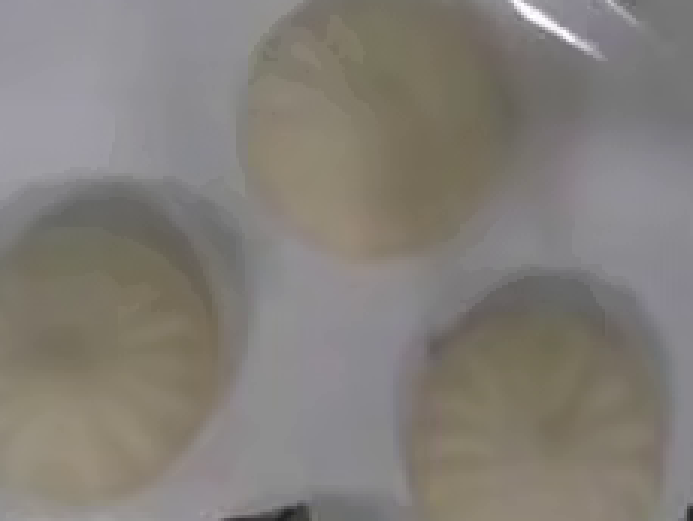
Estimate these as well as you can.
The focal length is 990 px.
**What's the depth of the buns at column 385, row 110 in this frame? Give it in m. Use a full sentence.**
Along the camera's viewing axis, the buns at column 385, row 110 is 0.291m out.

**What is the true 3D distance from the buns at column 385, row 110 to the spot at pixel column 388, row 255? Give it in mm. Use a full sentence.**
The direct distance between the buns at column 385, row 110 and the spot at pixel column 388, row 255 works out to 42mm.

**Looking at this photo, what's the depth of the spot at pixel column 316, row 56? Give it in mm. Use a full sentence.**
The camera is separated from the spot at pixel column 316, row 56 by 290mm.

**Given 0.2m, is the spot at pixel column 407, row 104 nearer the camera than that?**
No.

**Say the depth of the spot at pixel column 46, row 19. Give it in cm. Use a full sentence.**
The distance from the camera to the spot at pixel column 46, row 19 is 28.6cm.

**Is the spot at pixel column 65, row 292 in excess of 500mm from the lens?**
No.

